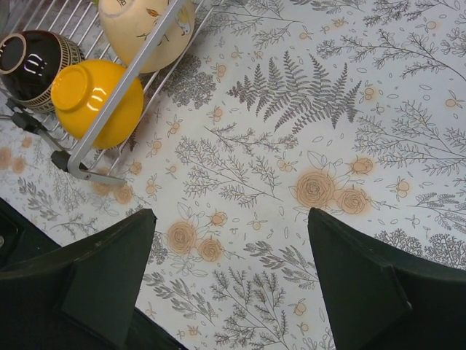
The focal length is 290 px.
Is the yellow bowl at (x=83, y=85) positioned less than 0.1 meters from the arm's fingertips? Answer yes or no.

no

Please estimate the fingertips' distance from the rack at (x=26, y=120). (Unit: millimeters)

about 339 millimeters

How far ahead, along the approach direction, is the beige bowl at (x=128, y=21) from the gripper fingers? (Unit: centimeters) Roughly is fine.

about 23 centimeters

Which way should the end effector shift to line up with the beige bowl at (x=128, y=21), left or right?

left

